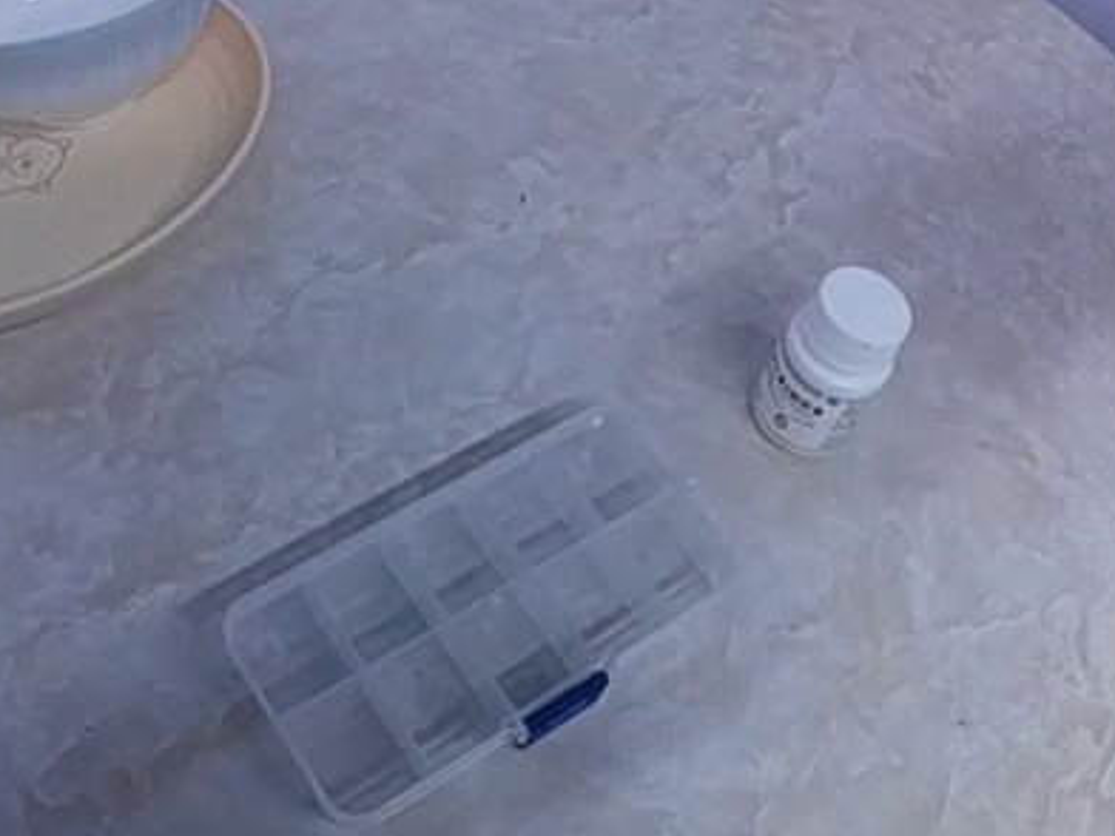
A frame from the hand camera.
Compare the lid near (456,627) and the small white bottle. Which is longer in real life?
lid

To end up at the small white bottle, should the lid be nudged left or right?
right

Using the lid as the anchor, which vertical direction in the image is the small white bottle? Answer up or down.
up

